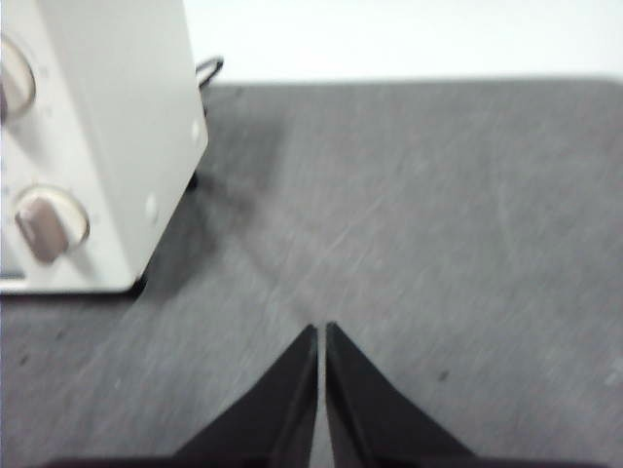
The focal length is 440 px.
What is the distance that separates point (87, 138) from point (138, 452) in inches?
5.97

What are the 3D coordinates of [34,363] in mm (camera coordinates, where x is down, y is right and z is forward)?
(75, -164, 253)

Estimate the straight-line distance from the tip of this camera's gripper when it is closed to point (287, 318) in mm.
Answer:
159

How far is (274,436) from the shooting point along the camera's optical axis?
0.07 metres

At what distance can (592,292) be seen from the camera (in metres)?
0.29

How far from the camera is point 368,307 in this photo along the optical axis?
28.6 centimetres

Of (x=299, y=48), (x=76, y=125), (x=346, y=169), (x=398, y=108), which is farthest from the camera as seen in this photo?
(x=299, y=48)

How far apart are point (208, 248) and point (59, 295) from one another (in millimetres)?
103

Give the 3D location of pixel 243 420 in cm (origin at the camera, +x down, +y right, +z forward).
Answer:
(3.2, -1.3, 7.5)

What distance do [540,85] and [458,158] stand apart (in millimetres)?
292

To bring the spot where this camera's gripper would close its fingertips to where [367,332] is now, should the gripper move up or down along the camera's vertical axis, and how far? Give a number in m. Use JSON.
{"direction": "down", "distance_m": 0.032}

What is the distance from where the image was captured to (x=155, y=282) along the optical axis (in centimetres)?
30.8

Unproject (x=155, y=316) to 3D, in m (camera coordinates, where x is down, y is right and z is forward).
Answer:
(0.053, -0.105, 0.282)

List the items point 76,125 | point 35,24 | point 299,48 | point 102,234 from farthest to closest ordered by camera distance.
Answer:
point 299,48, point 102,234, point 76,125, point 35,24

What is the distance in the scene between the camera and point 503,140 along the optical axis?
0.49 m

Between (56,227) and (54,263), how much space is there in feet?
0.11

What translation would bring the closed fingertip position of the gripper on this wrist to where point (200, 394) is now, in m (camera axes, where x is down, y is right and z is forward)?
(0.057, -0.065, 0.112)

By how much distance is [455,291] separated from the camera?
29.7cm

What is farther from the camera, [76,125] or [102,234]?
[102,234]

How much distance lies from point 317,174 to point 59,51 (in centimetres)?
27.1

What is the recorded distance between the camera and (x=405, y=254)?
0.33 meters

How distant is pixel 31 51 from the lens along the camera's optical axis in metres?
0.18

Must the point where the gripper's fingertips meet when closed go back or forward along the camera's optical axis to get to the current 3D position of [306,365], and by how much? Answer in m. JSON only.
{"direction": "back", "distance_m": 0.027}

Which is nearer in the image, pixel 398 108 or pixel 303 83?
pixel 398 108

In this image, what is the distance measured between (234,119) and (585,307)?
0.44m

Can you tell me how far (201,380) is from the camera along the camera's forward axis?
24.2 cm

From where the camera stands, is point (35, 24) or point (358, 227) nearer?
point (35, 24)
